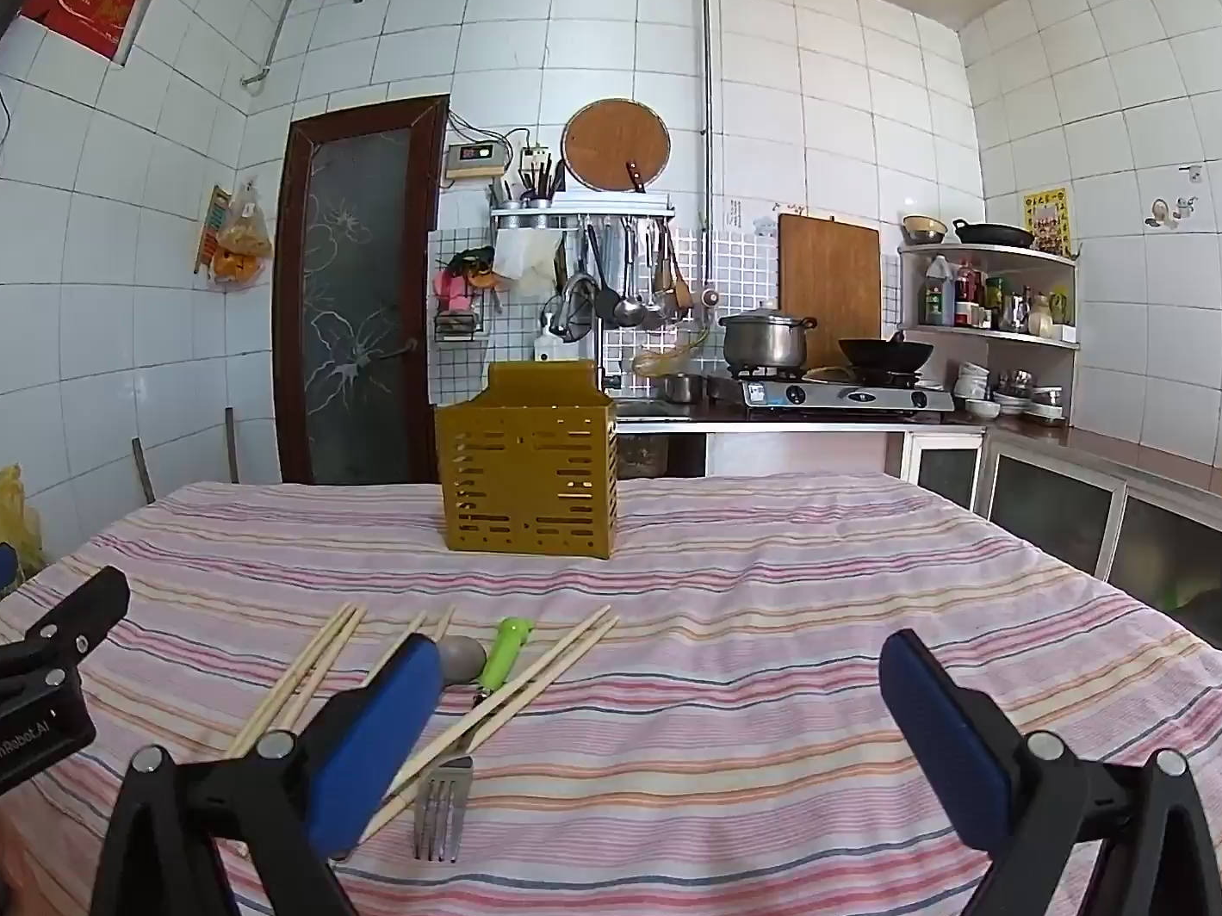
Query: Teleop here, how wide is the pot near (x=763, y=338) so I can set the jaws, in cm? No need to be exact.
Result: About 23 cm, judging by the image.
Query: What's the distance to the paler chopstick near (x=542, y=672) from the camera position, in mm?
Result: Close to 281 mm.
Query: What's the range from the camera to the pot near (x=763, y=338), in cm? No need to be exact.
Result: 141 cm.
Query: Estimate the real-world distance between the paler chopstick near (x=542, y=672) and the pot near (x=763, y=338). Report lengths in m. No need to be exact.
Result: 1.29 m or so.
